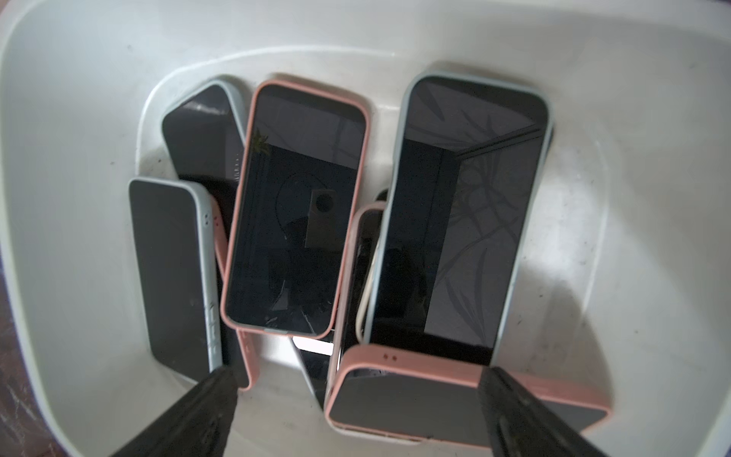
**Question:** What's the camera depth reading for pixel (x=534, y=266)?
**Answer:** 173 millimeters.

**Question:** Give the 3D distance separating pixel (x=580, y=293) and pixel (x=552, y=194).
**Answer:** 62 millimeters.

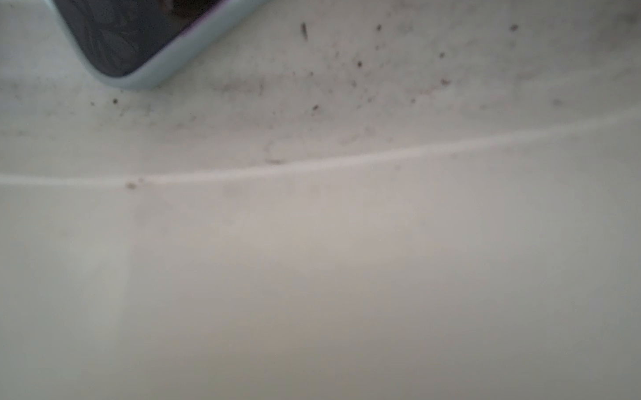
**Question:** What's the camera depth reading for pixel (x=129, y=36)?
**Answer:** 71 millimeters.

**Question:** Give the 3D distance separating pixel (x=81, y=76) and pixel (x=175, y=42).
**Answer:** 40 millimeters.

